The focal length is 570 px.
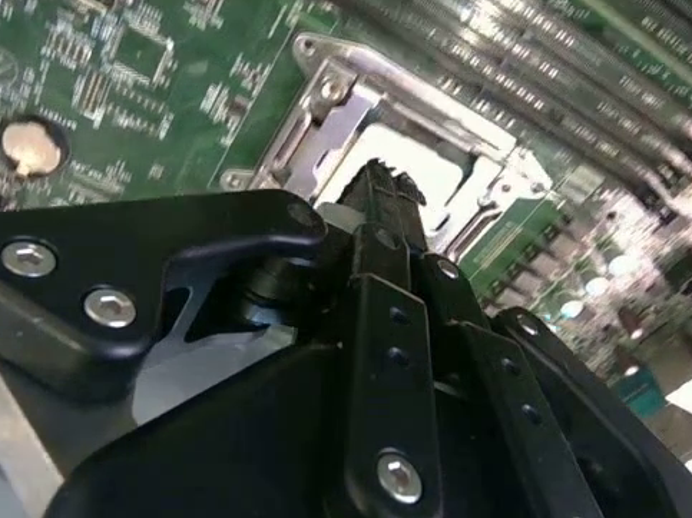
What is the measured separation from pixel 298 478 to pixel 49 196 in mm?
187

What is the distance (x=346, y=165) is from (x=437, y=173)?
0.03 metres

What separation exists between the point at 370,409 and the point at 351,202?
8.8 cm

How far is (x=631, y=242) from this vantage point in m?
0.22

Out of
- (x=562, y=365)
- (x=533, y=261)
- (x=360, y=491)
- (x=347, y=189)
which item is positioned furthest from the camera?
(x=533, y=261)

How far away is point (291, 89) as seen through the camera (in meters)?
0.18

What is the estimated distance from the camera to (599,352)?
0.25 meters

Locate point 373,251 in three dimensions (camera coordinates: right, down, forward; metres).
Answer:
(0.005, -0.002, 0.112)

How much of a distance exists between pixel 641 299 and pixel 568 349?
0.14 metres

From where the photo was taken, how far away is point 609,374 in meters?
0.26

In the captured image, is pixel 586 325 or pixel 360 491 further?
pixel 586 325

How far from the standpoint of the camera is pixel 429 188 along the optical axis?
197 mm

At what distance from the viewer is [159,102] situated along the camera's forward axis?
7.42 inches

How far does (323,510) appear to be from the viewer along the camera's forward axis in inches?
2.50

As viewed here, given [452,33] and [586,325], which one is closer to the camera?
[452,33]

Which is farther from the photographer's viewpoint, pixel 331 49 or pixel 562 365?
pixel 331 49

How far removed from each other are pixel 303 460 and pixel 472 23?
0.14 metres

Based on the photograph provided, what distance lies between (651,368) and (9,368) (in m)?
0.24

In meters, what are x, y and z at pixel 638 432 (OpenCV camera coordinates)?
(0.051, 0.030, 0.100)

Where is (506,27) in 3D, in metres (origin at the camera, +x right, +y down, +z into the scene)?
(0.049, -0.070, 0.169)

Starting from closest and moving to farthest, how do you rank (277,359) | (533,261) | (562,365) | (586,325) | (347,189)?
1. (277,359)
2. (562,365)
3. (347,189)
4. (533,261)
5. (586,325)

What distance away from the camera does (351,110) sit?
0.595 feet

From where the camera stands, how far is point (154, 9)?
171 millimetres
